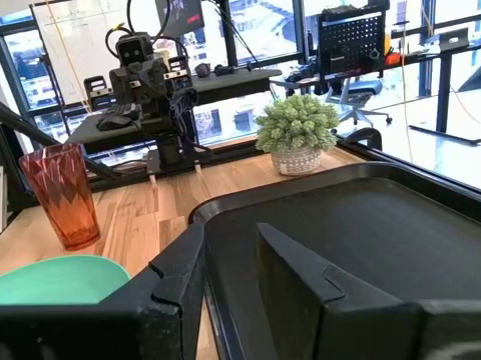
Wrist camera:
Comparing the black rectangular tray at <417, 234> with the small translucent red faceted tumbler, the object farther away from the gripper's fingertips is the small translucent red faceted tumbler.
best vertical move in the frame to get away from the teal round plate at <67, 280>: up
Horizontal side of the teal round plate at <67, 280> where the fingertips appear: right
